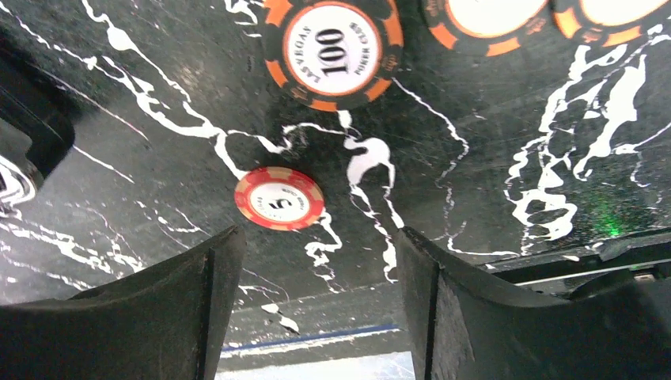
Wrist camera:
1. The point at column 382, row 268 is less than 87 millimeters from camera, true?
no
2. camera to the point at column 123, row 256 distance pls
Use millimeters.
around 199 millimeters
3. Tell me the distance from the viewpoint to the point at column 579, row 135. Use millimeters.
around 125 millimeters
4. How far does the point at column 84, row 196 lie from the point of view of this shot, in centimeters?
around 16 centimeters
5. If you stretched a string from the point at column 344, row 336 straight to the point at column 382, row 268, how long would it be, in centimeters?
around 11 centimeters
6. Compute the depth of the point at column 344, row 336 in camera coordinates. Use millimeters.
around 281 millimeters
